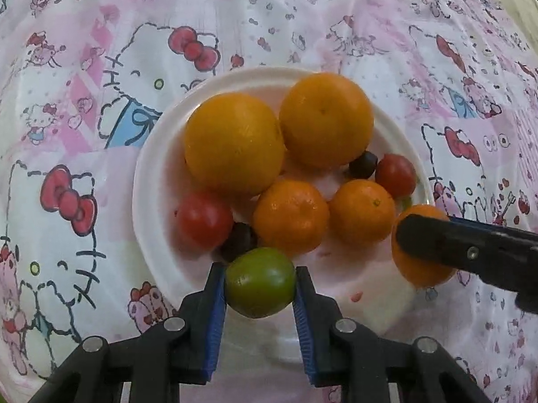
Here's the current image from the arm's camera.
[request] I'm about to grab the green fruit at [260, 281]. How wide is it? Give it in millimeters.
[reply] 28 millimeters.
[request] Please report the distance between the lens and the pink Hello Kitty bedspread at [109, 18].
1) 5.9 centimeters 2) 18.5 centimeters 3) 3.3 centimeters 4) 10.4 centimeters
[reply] 2
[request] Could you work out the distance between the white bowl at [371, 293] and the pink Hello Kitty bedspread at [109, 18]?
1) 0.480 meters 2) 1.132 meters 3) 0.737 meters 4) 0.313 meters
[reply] 4
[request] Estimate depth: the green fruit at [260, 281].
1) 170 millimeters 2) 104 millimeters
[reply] 2
